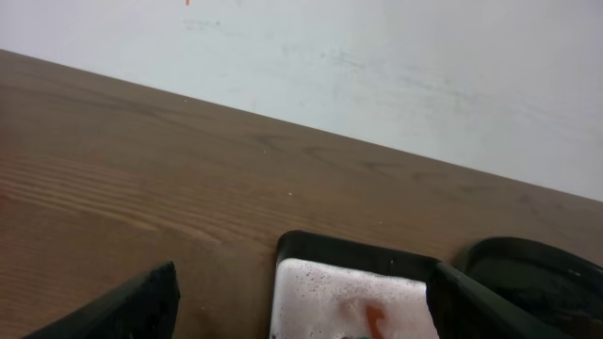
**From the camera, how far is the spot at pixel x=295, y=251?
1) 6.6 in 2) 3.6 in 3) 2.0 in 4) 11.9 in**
4

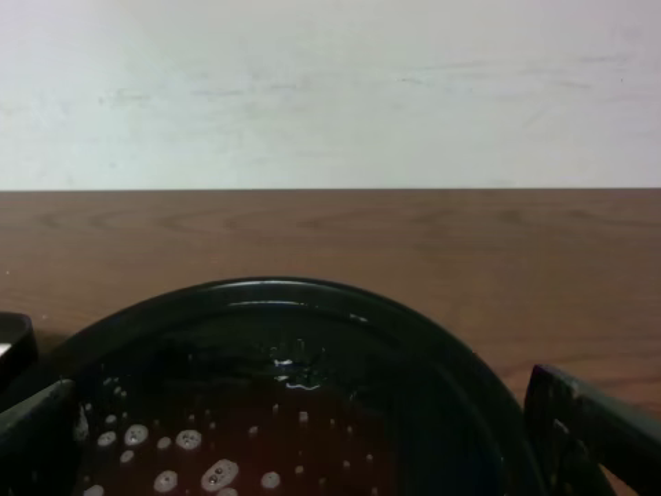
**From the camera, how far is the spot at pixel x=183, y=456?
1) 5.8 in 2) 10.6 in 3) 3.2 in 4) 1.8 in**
2

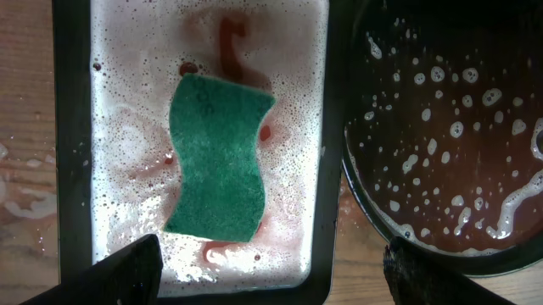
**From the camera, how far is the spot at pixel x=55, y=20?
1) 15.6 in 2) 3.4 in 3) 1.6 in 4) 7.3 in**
4

